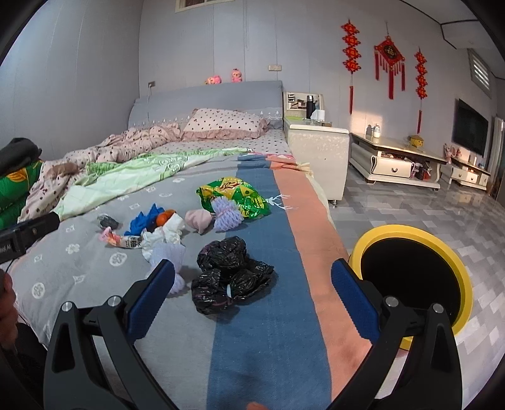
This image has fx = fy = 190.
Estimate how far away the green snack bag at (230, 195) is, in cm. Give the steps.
True span ≈ 17.2 cm
Opposite edges: (196, 190), (266, 201)
Apparent span = √((266 - 196)² + (201 - 190)²) = 71 px
Distance from the camera = focal length × true span / apparent span = 190 × 17.2 / 71 = 46.0 cm
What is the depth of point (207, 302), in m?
0.202
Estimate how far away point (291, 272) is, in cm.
28.2
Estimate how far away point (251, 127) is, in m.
1.606
